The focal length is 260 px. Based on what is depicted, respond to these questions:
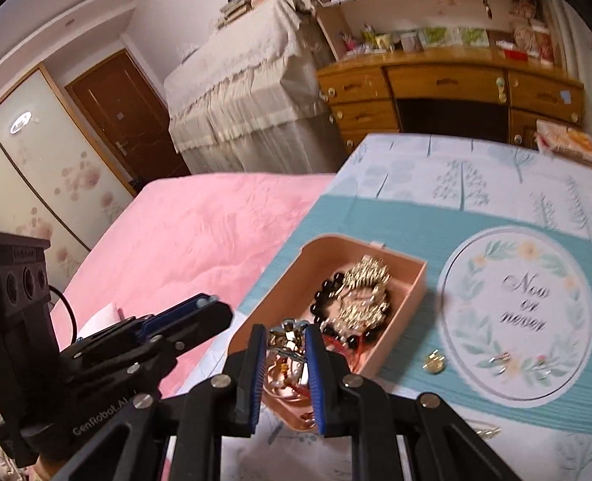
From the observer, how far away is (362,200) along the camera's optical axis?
37.4cm

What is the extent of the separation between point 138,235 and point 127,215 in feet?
1.815

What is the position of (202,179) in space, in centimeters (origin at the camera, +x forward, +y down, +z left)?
(111.8, -29.0, 42.8)

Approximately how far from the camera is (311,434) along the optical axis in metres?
0.182

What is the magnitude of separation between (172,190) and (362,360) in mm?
1308

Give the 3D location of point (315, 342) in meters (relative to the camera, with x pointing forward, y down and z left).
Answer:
(0.101, 0.042, -0.009)

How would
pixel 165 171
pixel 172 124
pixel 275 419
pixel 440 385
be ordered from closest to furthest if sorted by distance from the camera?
pixel 440 385 → pixel 275 419 → pixel 172 124 → pixel 165 171

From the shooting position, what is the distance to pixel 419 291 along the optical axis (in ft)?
0.706

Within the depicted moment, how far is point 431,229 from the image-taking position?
0.287 metres

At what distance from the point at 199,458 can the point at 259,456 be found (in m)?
0.208

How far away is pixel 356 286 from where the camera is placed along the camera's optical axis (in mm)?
264

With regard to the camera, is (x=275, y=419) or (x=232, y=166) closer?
(x=275, y=419)

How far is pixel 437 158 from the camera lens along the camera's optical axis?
0.375 m

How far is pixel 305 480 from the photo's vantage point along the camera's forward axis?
0.150m

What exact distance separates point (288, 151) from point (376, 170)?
3.548 feet

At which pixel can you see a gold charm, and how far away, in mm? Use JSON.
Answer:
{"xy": [434, 360], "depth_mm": 184}

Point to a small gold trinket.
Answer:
[286,337]

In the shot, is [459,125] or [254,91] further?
[254,91]

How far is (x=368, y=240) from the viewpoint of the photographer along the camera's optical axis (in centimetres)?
31.8
